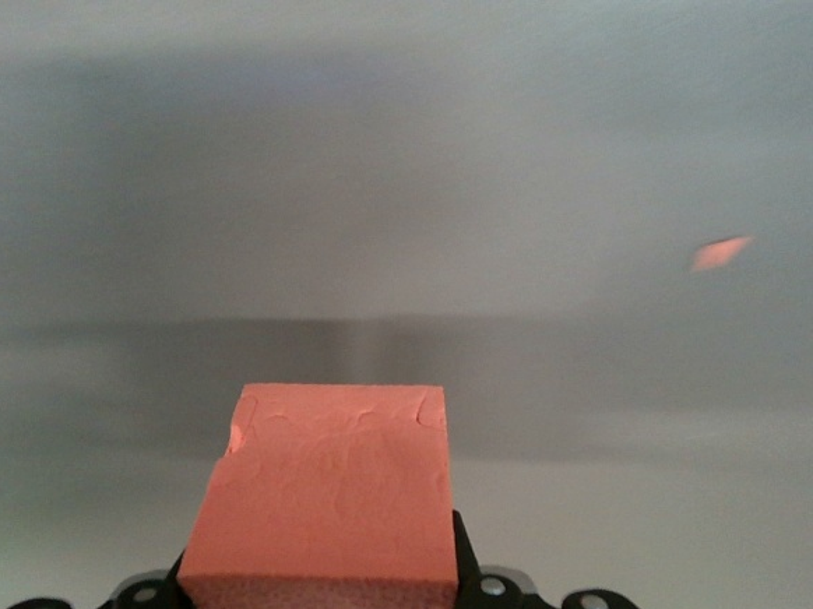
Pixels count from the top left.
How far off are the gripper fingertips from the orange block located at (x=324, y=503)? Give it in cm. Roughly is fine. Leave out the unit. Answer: 4
